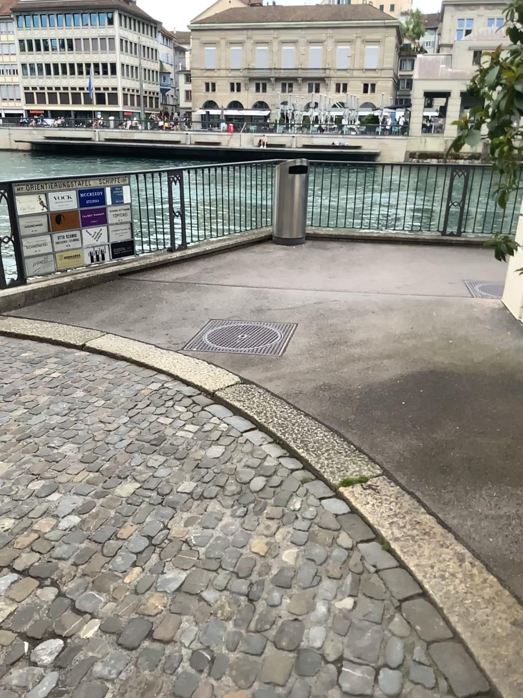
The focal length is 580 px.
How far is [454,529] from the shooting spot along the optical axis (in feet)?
8.05

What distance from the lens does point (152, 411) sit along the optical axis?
361 cm

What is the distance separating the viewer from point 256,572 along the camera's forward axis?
7.29 ft

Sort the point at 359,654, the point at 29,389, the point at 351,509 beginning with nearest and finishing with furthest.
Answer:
the point at 359,654, the point at 351,509, the point at 29,389

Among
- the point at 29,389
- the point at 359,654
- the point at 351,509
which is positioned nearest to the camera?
the point at 359,654

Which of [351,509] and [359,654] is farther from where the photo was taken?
[351,509]

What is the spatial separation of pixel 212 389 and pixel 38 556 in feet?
5.84

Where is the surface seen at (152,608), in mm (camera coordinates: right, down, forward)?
(-383, 947, 2053)

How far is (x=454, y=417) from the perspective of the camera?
338 centimetres

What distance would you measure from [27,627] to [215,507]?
3.03 ft

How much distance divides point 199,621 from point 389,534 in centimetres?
89

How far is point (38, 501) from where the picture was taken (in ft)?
8.72

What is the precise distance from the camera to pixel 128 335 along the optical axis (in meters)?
4.89

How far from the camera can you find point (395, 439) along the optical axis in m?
3.18

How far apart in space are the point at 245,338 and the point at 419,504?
7.81 ft

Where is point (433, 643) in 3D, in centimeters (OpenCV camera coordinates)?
(57, 99, 190)

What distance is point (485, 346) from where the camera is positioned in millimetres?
4441

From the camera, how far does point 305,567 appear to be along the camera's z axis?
2.25 m

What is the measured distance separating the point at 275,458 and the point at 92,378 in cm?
169

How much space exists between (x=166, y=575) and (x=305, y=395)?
68.6 inches

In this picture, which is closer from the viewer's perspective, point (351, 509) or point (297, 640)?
point (297, 640)

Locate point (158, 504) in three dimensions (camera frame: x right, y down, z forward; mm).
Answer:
(-471, 749, 2656)

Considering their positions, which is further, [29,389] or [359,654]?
[29,389]
